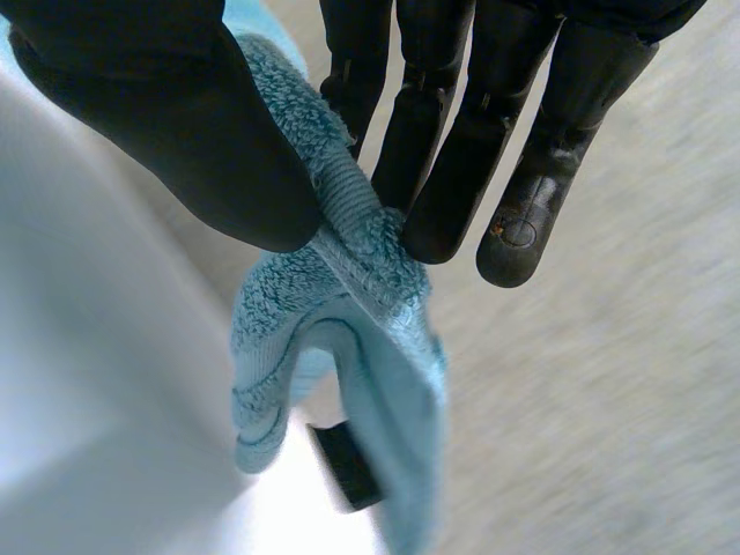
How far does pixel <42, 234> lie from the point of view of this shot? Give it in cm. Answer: 47.7
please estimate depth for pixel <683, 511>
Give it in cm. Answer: 54.6
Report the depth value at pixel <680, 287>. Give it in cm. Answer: 53.5
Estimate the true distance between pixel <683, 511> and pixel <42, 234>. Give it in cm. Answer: 80.2
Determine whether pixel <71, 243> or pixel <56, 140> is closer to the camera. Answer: pixel <71, 243>
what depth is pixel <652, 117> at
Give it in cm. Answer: 53.2
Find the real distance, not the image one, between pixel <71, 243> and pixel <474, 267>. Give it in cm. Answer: 47.4
